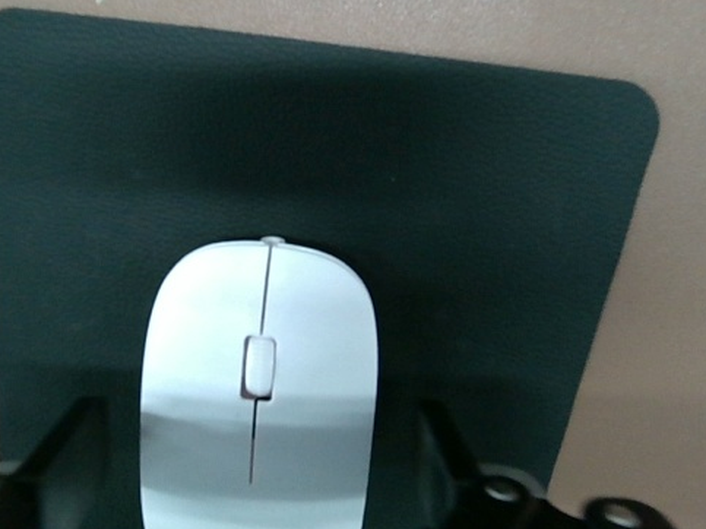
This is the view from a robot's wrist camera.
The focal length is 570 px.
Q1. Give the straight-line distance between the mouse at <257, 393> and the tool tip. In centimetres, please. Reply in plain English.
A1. The mouse at <257, 393> is located 2.3cm from the end effector's fingertips.

